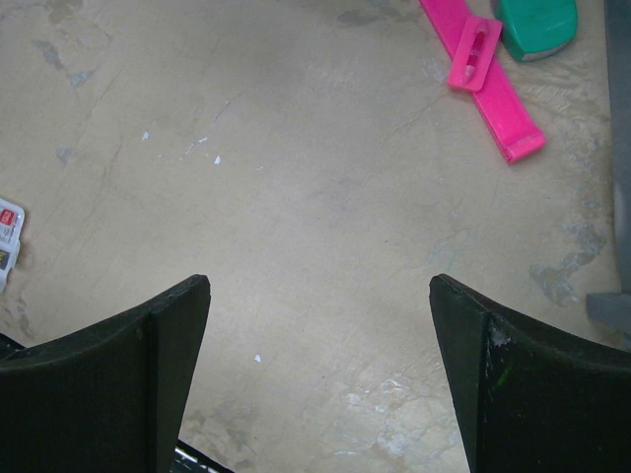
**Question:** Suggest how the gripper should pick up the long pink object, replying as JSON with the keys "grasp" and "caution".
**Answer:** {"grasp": "close the fingers across its narrow width, near the free end", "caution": "avoid knocking the green object beside its other end"}

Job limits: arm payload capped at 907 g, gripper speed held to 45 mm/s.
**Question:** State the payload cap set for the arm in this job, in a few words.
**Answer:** 907 g

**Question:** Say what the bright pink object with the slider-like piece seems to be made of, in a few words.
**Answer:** Probably plastic

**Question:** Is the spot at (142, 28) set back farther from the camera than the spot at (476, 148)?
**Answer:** yep

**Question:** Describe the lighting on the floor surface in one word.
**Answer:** Dim

